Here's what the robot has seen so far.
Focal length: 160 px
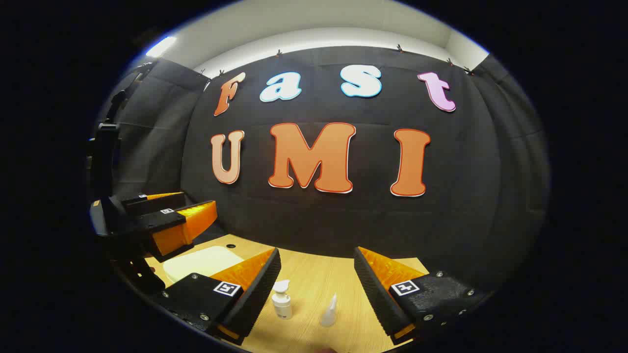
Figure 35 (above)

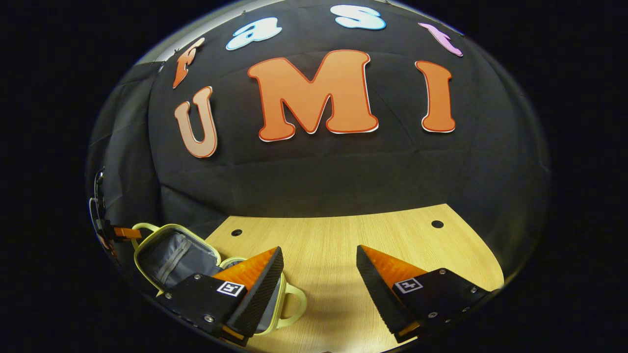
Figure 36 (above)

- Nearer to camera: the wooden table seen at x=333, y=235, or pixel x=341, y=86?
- Pixel x=341, y=86.
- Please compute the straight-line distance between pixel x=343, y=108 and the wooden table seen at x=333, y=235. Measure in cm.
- ~47.4 cm.
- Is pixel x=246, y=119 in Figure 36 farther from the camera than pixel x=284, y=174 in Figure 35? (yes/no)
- No.
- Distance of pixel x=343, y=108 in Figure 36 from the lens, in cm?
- ~39.3 cm.
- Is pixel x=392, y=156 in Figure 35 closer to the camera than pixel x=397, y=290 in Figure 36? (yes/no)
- No.
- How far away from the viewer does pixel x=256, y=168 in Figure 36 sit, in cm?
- ~52.7 cm.
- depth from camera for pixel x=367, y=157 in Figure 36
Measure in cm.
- ~47.0 cm.
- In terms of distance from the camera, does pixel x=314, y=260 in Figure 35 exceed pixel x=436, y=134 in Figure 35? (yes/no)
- Yes.
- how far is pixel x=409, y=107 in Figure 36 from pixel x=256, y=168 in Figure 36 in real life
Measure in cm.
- ~55.3 cm.
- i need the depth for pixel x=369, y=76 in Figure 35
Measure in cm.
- ~54.4 cm.
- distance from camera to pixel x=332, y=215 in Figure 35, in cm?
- ~64.0 cm.
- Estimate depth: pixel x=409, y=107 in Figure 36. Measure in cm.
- ~36.2 cm.
